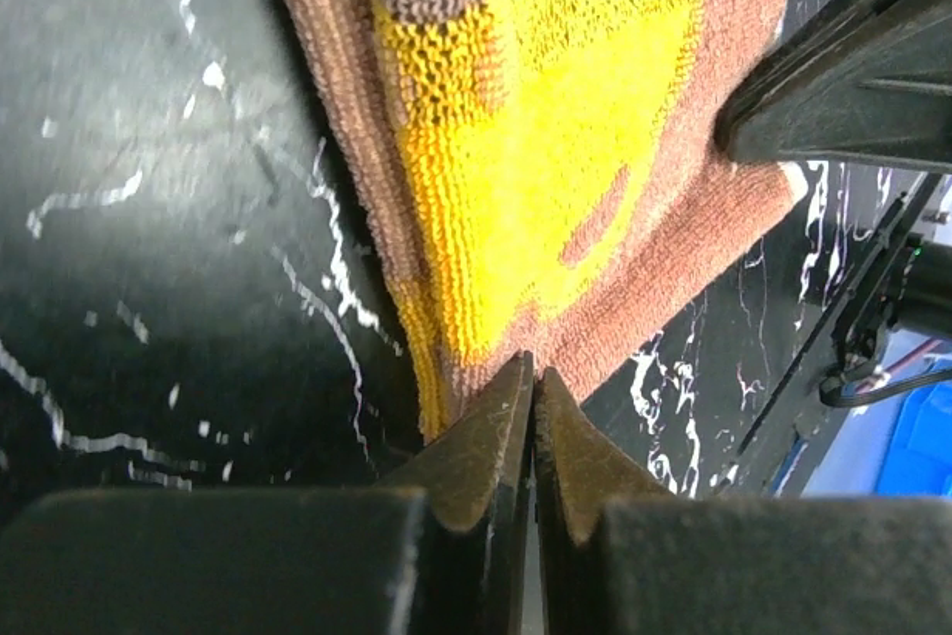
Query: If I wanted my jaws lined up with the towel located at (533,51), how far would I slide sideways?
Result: 0.1 centimeters to the right
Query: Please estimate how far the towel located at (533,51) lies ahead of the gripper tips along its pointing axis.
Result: Roughly 2.7 centimeters
